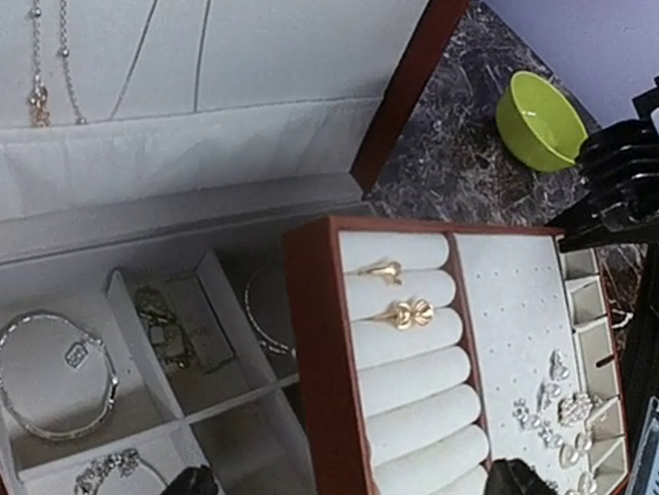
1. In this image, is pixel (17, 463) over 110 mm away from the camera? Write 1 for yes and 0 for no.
1
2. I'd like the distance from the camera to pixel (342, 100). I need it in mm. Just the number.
264
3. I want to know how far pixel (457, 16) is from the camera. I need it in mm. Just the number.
230
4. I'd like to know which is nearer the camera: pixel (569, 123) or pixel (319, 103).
pixel (319, 103)
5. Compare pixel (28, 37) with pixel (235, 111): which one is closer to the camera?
pixel (28, 37)
